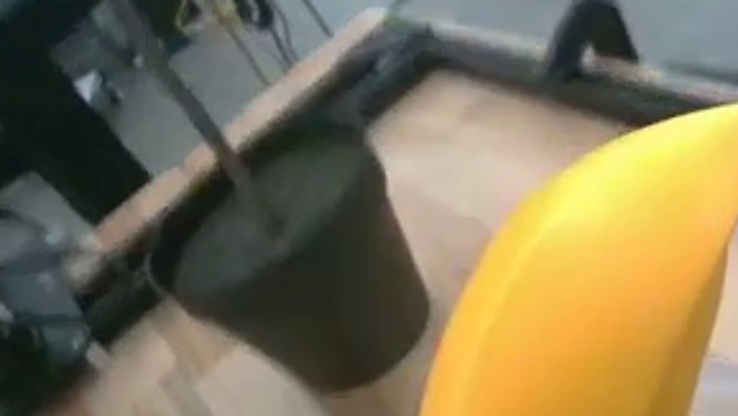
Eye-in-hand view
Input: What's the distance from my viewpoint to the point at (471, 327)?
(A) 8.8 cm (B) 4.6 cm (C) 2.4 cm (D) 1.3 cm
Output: A
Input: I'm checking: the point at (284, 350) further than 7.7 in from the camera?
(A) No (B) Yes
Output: B
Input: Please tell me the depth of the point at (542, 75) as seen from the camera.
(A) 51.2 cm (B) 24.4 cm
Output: A
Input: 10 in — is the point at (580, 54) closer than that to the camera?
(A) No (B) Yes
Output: A
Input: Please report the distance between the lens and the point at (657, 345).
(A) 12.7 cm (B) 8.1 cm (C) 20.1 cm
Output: B
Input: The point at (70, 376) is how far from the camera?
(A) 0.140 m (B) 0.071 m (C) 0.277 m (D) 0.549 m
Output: D
